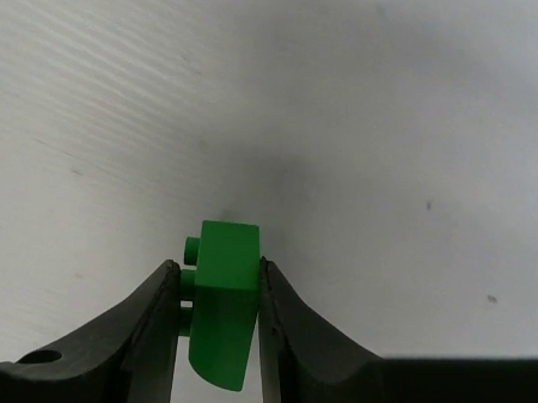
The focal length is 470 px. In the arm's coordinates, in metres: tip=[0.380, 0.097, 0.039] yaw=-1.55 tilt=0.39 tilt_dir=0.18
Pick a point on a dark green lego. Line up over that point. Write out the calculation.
Dark green lego: pixel (220, 288)
Where the gripper would land: (220, 270)
Offset right in the image ≈ 0.001 m
Offset up in the image ≈ 0.004 m
Image right, in the arm's axes = (cos(yaw), sin(yaw)) = (cos(-1.55), sin(-1.55)) = (0.021, -1.000)
Image up, in the arm's axes = (-sin(yaw), cos(yaw)) = (1.000, 0.021)
Move = offset right * image right + offset up * image up = 0.001 * (0.021, -1.000) + 0.004 * (1.000, 0.021) = (0.004, -0.001) m
Goal = tip + move = (0.380, 0.097) + (0.004, -0.001) = (0.384, 0.096) m
Length of the move = sqrt(0.004^2 + (-0.001)^2) = 0.004 m
Lined up before the move (within 0.02 m)? 0.004 < 0.02, so yes
